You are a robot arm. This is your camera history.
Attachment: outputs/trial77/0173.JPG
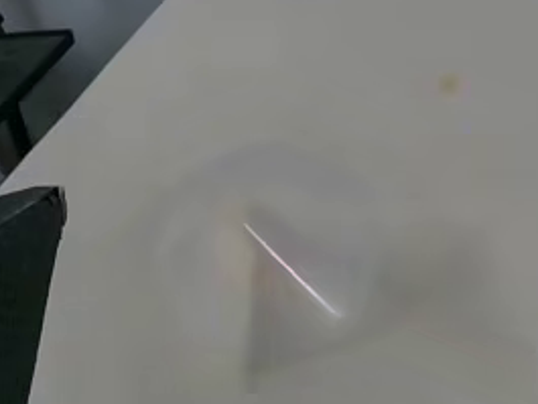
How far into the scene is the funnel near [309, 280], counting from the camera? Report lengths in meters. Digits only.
0.243
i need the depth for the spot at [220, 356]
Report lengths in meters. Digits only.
0.222
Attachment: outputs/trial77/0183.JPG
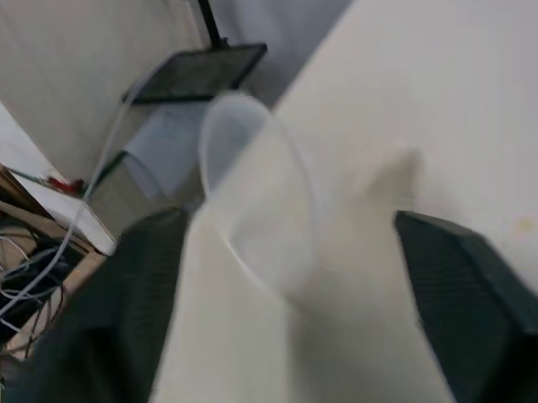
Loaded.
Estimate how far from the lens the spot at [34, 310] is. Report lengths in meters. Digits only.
0.903
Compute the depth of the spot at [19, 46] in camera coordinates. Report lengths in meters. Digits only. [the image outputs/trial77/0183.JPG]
0.552
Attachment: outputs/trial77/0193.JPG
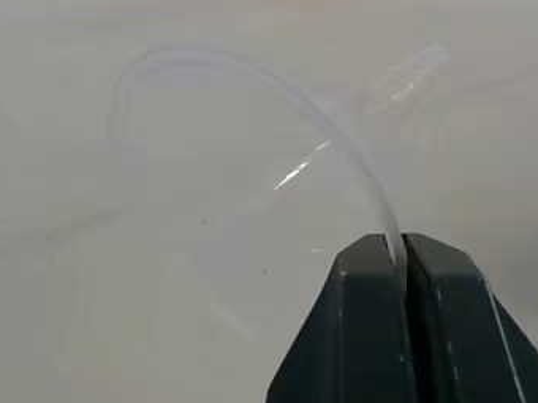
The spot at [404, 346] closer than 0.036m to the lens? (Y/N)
N
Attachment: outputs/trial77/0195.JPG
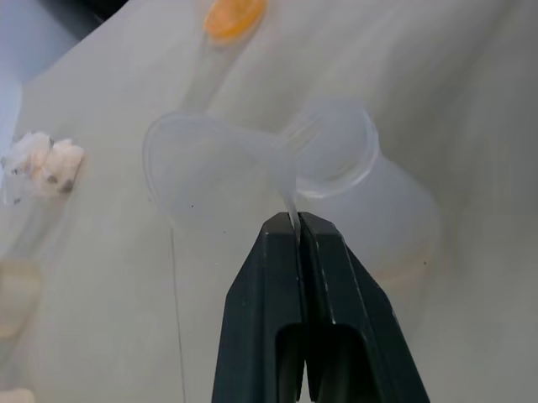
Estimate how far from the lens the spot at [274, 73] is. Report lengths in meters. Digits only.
0.339
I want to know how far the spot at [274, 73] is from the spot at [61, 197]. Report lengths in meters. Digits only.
0.364
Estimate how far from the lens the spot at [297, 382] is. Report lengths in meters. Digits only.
0.063
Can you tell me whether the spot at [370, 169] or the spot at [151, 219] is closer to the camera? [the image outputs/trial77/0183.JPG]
spot at [151, 219]
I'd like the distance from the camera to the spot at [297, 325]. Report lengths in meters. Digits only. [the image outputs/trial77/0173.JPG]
0.230
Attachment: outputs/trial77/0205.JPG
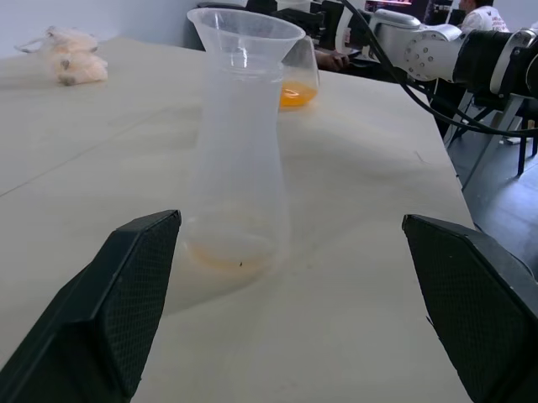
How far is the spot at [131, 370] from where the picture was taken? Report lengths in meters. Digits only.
0.067
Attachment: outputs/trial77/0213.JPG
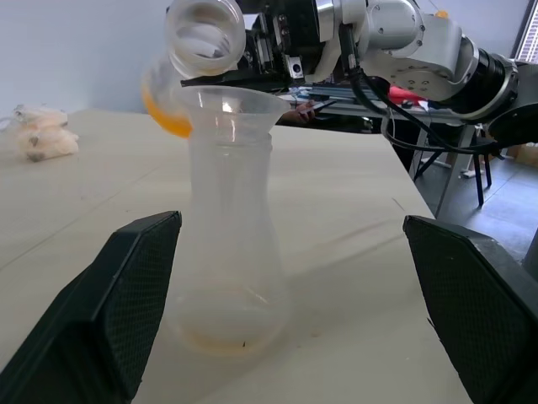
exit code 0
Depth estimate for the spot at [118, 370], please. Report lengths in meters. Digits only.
0.062
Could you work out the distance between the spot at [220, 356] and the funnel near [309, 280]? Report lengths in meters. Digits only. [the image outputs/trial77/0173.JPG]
0.038
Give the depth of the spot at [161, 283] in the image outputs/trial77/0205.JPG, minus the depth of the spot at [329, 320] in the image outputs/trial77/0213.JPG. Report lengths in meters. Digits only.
-0.158
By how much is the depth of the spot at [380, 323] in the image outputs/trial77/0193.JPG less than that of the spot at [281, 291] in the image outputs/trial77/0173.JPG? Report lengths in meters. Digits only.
0.173
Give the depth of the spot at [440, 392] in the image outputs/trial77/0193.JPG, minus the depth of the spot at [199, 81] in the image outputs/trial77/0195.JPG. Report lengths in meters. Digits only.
-0.345
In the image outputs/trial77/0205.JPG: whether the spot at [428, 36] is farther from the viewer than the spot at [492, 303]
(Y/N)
Y
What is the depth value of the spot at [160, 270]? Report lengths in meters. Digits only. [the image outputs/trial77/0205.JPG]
0.083
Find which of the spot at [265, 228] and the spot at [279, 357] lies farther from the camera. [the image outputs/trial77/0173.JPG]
spot at [265, 228]
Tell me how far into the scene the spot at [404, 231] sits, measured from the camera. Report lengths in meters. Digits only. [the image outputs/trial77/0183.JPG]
0.096
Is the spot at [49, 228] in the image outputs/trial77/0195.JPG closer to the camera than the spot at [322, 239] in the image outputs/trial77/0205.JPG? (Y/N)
N
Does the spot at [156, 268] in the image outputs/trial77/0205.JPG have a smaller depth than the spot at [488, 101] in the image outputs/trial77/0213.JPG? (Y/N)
Y
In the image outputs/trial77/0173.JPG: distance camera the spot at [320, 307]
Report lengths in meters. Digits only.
0.234
